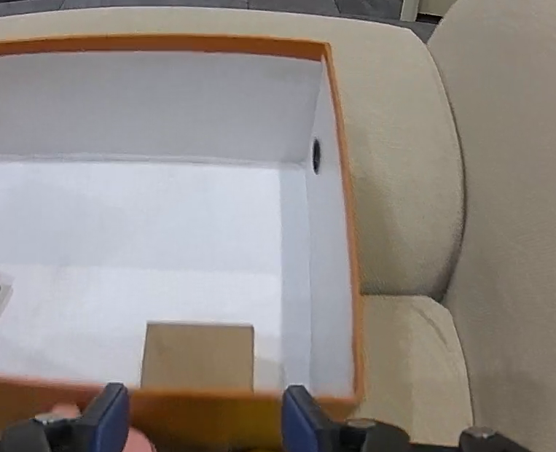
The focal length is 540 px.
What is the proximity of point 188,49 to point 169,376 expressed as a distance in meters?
0.185

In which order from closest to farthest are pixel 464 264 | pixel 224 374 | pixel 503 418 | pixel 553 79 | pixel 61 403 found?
1. pixel 61 403
2. pixel 224 374
3. pixel 503 418
4. pixel 553 79
5. pixel 464 264

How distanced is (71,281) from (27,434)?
258 mm

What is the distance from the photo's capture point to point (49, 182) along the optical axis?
36.8cm

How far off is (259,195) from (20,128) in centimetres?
17.6

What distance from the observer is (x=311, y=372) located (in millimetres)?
300

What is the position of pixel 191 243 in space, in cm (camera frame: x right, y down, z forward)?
(-5.6, 1.1, 34.8)

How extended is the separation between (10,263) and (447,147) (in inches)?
13.60

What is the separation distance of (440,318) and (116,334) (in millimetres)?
230

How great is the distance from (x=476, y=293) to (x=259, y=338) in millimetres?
168

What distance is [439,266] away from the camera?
1.367 ft

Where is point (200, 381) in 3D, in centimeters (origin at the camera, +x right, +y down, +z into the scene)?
(-3.7, 7.6, 25.8)

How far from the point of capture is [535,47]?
1.192ft

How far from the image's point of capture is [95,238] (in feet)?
1.126

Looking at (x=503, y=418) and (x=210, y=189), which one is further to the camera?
(x=210, y=189)

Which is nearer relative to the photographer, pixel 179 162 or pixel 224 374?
pixel 224 374

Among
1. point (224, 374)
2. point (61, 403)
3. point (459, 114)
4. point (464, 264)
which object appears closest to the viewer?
point (61, 403)

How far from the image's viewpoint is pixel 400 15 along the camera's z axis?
5.692 ft

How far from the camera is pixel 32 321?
0.305 meters

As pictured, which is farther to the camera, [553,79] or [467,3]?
[467,3]

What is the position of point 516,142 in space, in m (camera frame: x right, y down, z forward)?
(0.172, -0.062, 0.365)

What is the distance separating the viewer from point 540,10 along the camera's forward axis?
14.40 inches

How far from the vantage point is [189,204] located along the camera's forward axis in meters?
0.366
